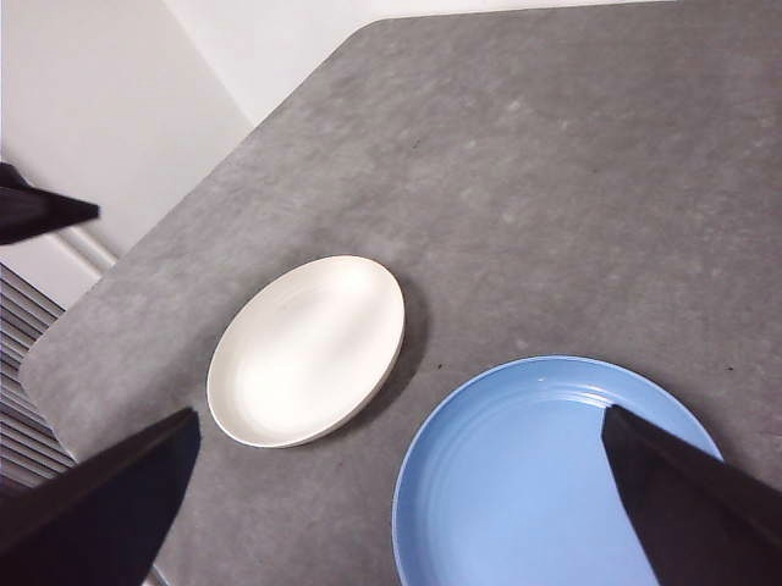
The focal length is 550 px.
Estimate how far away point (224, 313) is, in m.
0.611
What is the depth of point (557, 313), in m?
0.434
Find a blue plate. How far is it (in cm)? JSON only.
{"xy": [506, 499], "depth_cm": 35.5}
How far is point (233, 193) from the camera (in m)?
0.767
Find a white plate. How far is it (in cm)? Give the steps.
Pixel: (310, 348)
Edge pixels: (226, 433), (388, 271)
Size in the image = sqrt((388 - 226)**2 + (433 - 271)**2) = 229 px
Real size ~ 19.7 cm
Depth = focal length * real size / size in the image = 550 * 19.7 / 229 = 47.3 cm
